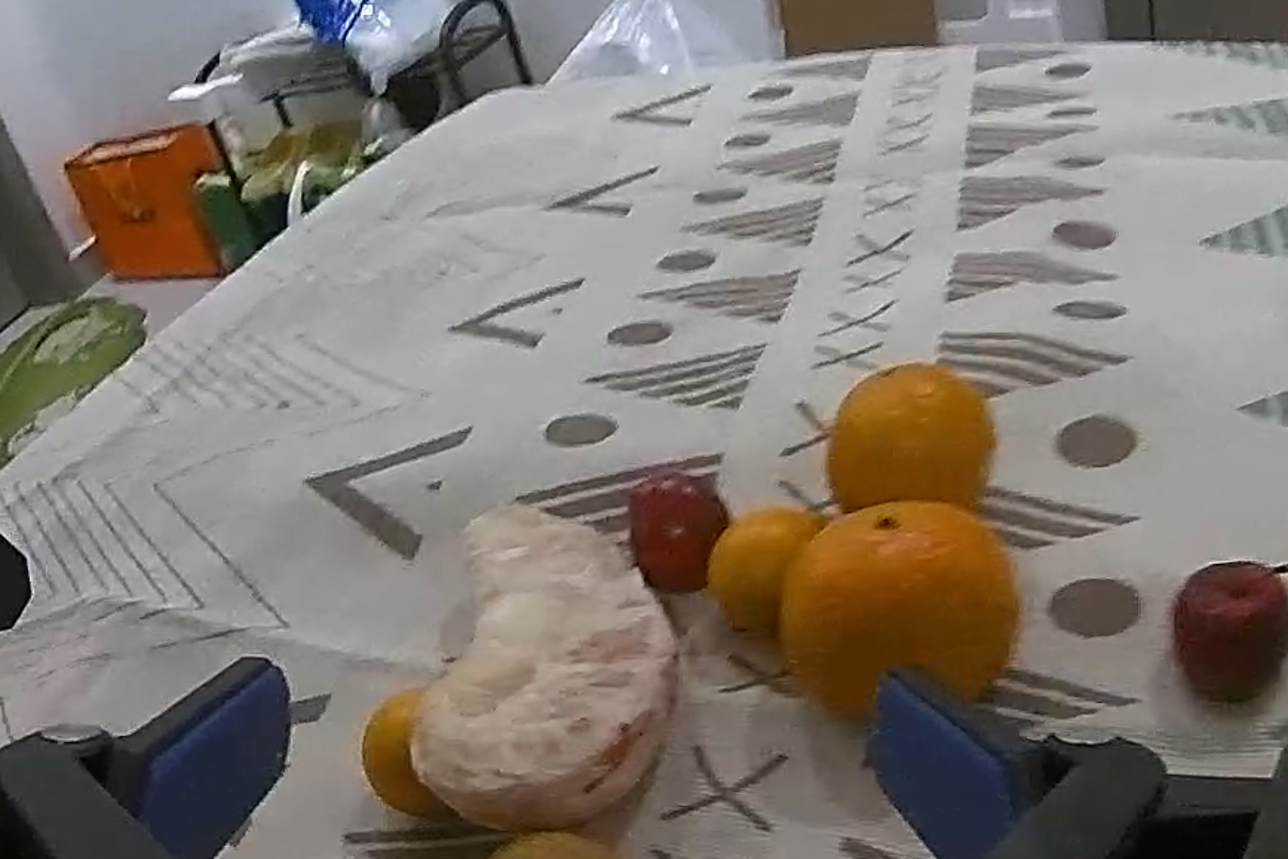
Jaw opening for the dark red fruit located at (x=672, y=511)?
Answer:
0.019 metres
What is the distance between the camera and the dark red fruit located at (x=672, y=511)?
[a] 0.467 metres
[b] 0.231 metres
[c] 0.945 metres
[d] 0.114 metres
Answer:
b
